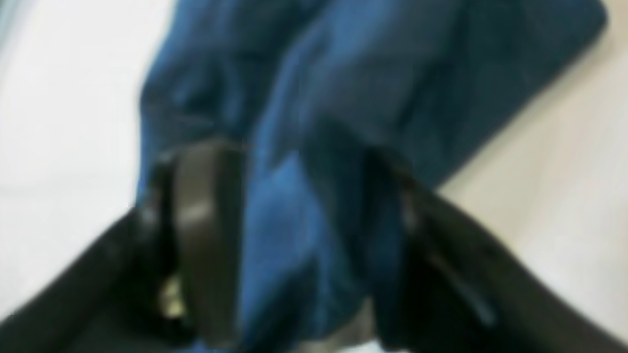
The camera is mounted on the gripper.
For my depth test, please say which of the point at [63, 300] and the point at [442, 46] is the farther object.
the point at [442, 46]
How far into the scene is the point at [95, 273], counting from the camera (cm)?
approximately 7.3 cm
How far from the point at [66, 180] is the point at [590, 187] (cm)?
approximately 42.6 cm
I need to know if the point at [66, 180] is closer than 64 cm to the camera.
yep
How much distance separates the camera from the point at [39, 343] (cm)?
approximately 5.8 cm
